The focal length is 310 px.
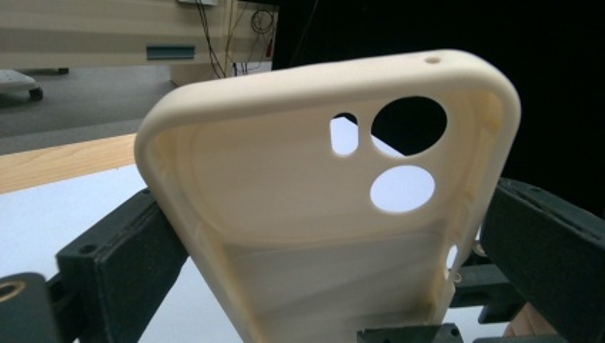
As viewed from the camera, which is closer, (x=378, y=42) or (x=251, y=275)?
(x=251, y=275)

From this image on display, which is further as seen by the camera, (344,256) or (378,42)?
(378,42)

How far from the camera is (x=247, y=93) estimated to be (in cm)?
6.0

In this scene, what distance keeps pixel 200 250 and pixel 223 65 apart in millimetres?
1640

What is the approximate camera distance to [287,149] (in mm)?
74

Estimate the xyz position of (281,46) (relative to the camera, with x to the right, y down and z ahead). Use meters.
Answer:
(-0.099, -0.572, 1.415)

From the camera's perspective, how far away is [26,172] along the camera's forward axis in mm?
332

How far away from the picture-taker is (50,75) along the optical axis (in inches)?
67.02

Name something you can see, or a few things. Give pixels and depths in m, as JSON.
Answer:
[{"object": "phone case", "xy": [300, 200], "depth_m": 0.083}]

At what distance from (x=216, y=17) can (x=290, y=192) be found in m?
1.556

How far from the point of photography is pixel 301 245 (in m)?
0.092

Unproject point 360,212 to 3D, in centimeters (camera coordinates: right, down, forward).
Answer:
(1.6, 1.1, 8.6)

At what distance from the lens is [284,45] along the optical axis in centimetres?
141.1

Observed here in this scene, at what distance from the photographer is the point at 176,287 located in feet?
0.813

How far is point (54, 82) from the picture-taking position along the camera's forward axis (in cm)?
165.1

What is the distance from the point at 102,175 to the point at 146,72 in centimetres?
198.6

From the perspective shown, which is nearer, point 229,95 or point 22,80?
point 229,95

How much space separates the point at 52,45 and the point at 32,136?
0.427 metres
